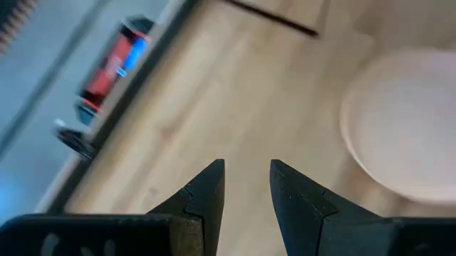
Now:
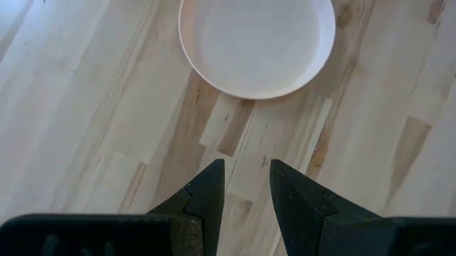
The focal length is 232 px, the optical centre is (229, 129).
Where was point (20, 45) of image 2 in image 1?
[198, 116]
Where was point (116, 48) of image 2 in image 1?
[277, 127]
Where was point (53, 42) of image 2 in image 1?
[223, 115]
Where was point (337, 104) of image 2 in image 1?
out of view
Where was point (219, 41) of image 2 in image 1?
[377, 132]
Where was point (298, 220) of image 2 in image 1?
on the gripper
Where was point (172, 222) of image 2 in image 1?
on the gripper
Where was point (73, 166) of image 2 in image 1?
[229, 227]
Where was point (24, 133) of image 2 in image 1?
hidden
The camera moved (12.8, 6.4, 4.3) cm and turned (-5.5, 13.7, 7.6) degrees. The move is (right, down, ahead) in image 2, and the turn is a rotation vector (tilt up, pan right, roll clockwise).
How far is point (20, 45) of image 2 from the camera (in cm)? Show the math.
In image 1: (198, 116)
Lens distortion: small
Corrected for the turn = (198, 116) rotated by (5.5, -13.7, -7.6) degrees = (135, 100)
Shift in x = 135 - 20 = 115 px
Pixels from centre = 135 - 229 = -94 px
Depth = (focal length × move right - pixels from centre × move ahead) / shift = (232 × 12.8 - (-94) × 4.3) / 115 = (2969.6 - (-404.2)) / 115 = 3373.8 / 115 = 29.3 cm
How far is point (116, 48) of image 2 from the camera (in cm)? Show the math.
In image 1: (277, 127)
Lens distortion: small
Corrected for the turn = (277, 127) rotated by (5.5, -13.7, -7.6) degrees = (219, 102)
Shift in x = 219 - 116 = 103 px
Pixels from centre = 219 - 229 = -10 px
Depth = (focal length × move right - pixels from centre × move ahead) / shift = (232 × 12.8 - (-10) × 4.3) / 103 = (2969.6 - (-43)) / 103 = 3012.6 / 103 = 29.2 cm
